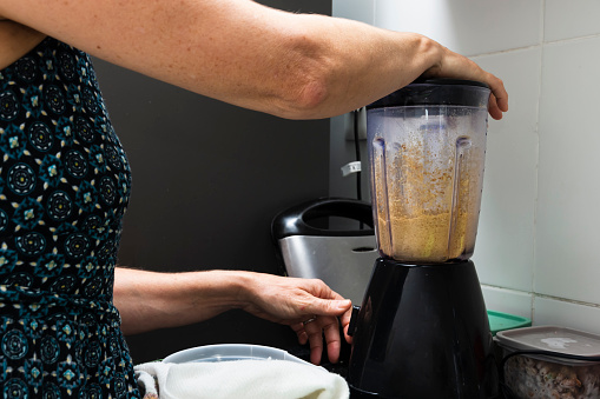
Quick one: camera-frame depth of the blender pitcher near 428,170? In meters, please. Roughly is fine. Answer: 1.05
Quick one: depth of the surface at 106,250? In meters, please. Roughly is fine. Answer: 0.90
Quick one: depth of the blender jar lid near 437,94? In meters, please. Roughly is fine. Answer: 1.02
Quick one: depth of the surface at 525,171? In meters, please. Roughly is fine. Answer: 1.31
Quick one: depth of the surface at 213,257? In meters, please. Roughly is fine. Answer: 1.34
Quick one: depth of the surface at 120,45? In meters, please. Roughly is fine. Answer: 0.80
